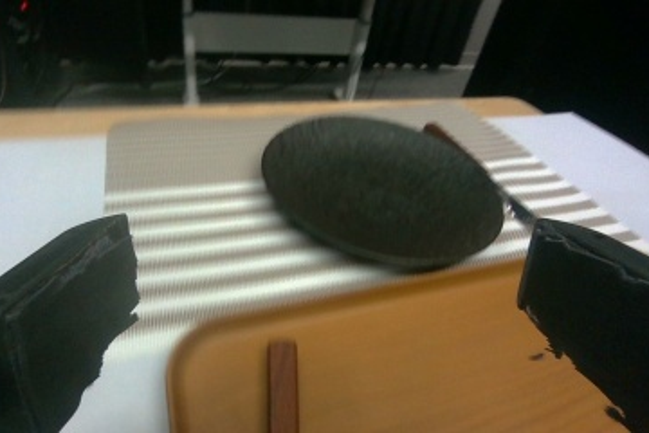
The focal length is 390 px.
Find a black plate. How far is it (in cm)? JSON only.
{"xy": [386, 193], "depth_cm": 34.6}
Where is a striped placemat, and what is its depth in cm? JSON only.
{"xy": [228, 262], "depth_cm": 27.6}
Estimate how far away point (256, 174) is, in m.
0.361
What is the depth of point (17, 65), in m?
1.238
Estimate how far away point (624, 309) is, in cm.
6.6
